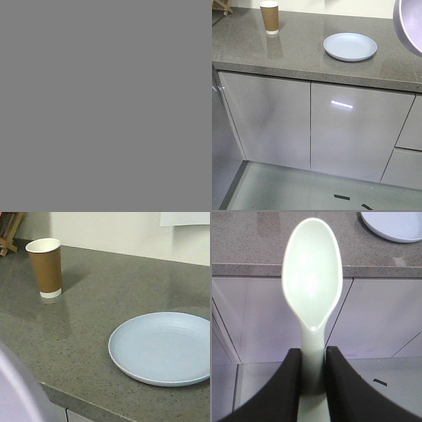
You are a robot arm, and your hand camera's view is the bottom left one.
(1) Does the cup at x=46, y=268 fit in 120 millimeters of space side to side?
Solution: Yes.
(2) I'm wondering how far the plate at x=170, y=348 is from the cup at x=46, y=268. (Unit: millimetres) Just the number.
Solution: 377
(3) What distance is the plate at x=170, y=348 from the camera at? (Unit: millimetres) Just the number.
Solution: 699
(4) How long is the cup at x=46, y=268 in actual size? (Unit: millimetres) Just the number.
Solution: 152
